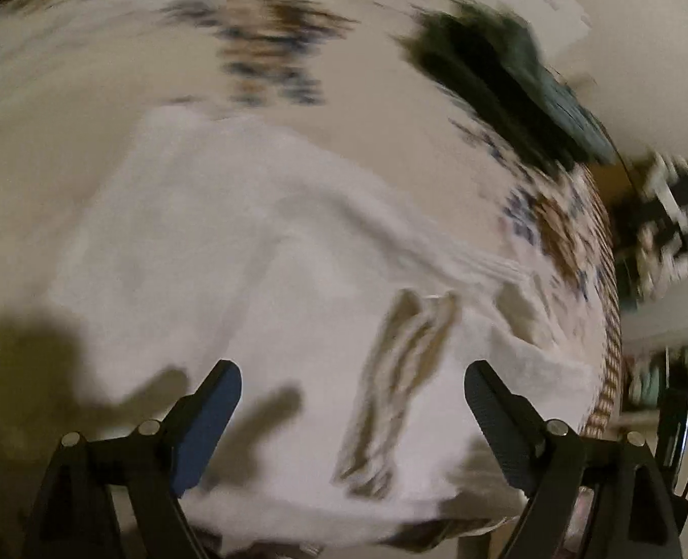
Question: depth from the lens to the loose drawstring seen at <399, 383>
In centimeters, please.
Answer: 21.4 centimeters

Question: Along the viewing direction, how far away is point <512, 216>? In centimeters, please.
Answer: 32.2 centimeters

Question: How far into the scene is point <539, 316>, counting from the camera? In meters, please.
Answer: 0.296 meters

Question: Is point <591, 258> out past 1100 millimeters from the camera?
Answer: no

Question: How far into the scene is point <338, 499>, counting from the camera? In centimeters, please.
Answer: 17.7 centimeters

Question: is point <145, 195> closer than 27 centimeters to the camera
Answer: yes

